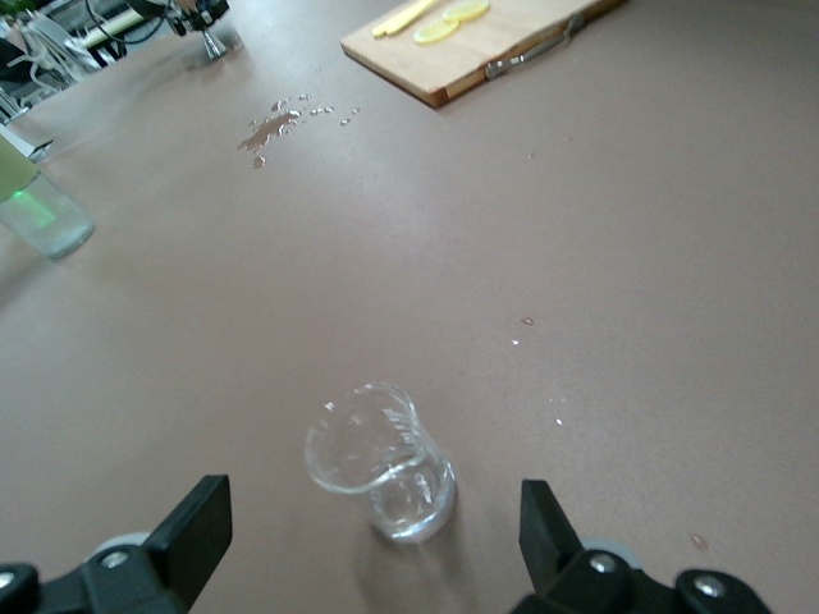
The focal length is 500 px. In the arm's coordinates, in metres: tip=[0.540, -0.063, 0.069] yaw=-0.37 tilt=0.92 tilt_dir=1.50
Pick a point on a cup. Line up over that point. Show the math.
Cup: at (371, 450)
Spot straight below the gripper: (445, 548)
Offset right in the image ~ -0.037 m
Offset up in the image ~ 0.053 m
Image right, in the arm's axes = (cos(yaw), sin(yaw)) = (cos(-0.37), sin(-0.37)) = (0.932, -0.362)
Image up, in the arm's axes = (-sin(yaw), cos(yaw)) = (0.362, 0.932)
Move = offset right * image right + offset up * image up = -0.037 * (0.932, -0.362) + 0.053 * (0.362, 0.932) = (-0.015, 0.063) m
Target = tip + move = (0.540, -0.063) + (-0.015, 0.063) = (0.525, 0.000) m
Distance to move = sqrt((-0.015)**2 + 0.063**2) = 0.065 m
Lined up to begin with (within 0.02 m)? 0.065 >= 0.02, so no
